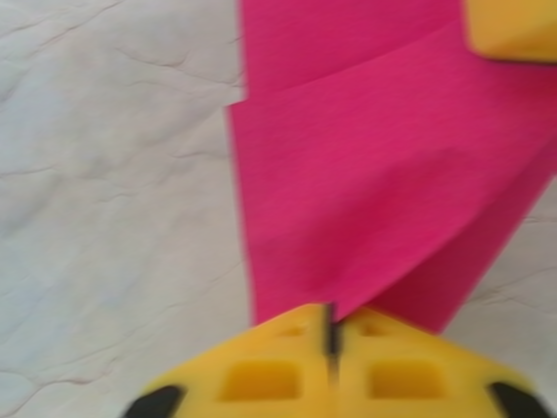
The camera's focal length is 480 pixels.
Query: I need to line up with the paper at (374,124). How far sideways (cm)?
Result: 0.9 cm right
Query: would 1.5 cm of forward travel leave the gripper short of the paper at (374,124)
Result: yes
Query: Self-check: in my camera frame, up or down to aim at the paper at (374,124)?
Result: up
